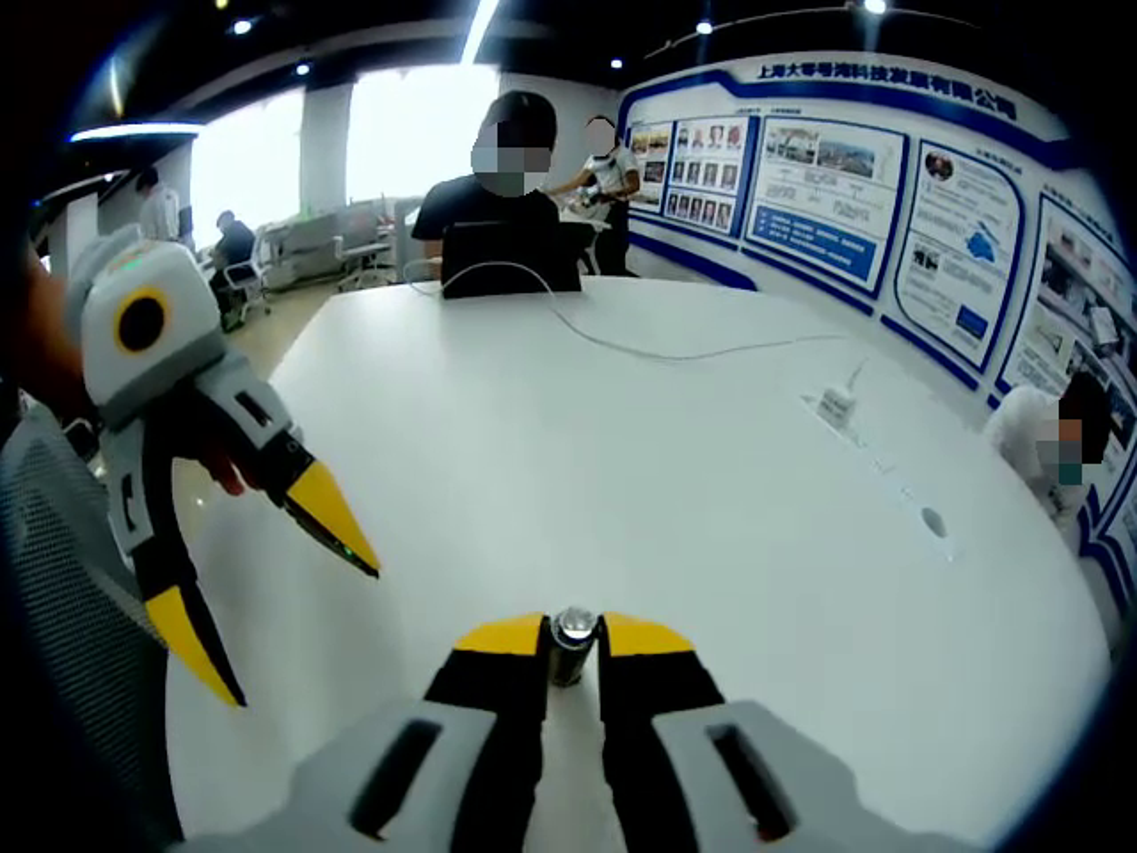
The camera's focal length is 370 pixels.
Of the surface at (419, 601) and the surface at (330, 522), the surface at (419, 601) is lower.
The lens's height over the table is seven inches.
